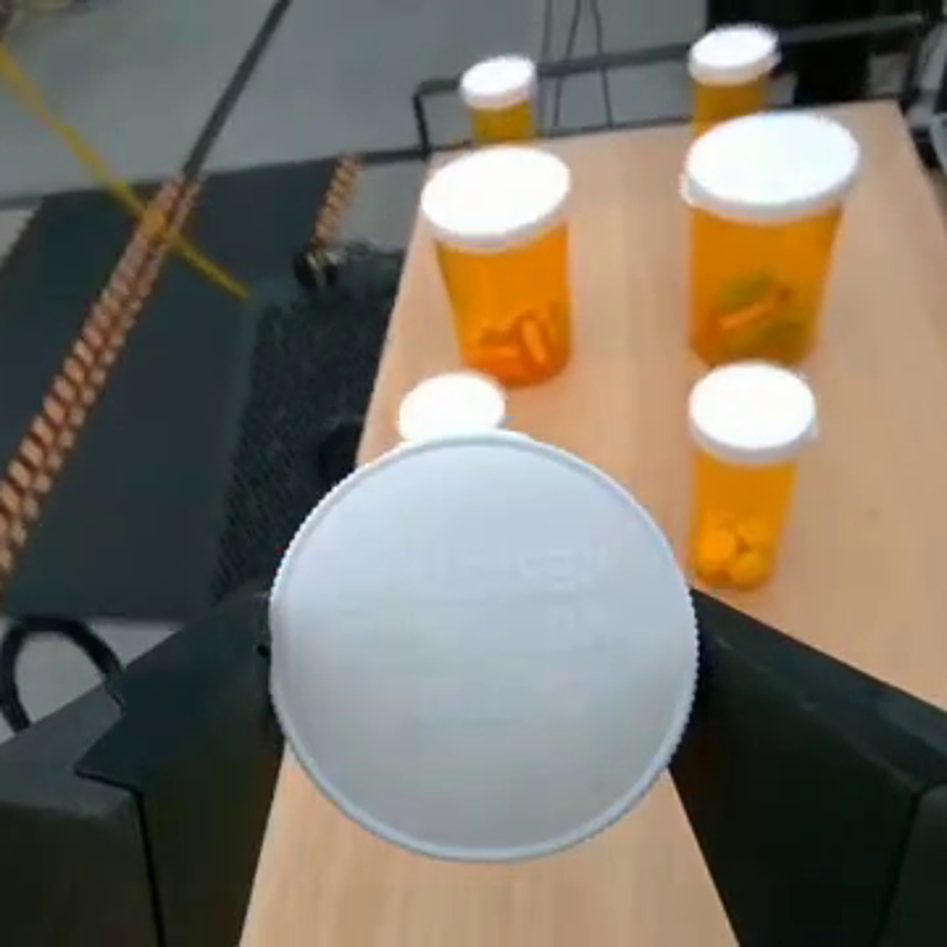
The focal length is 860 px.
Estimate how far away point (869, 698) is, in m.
0.072
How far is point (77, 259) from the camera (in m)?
2.417
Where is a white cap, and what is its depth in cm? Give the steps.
Position in the image: (480, 608)
Edge pixels: (484, 435), (484, 858)
Span in pixels = 858 - 435 = 423 px
True span ~ 4.5 cm
Depth = focal length * true span / span in pixels = 860 * 4.5 / 423 = 9.1 cm
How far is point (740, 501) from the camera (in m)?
0.200
